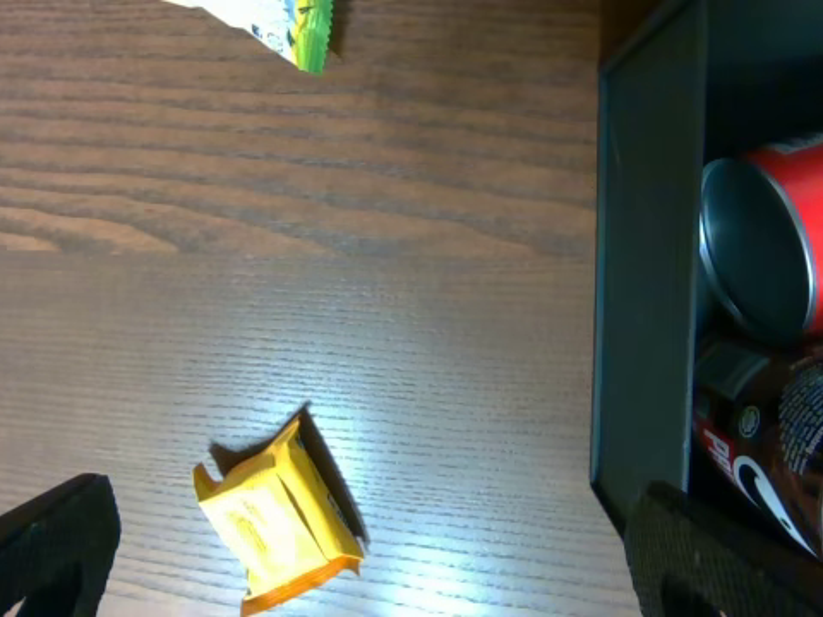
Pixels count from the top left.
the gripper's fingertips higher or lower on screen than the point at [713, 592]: higher
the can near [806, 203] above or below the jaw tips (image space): above
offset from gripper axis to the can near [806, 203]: 13.1 centimeters to the right, 2.8 centimeters up
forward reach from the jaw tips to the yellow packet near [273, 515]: 10.7 centimeters
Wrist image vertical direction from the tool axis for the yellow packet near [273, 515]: down
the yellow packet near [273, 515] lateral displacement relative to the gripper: 4.1 centimeters to the left
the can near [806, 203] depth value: 16.4 centimeters
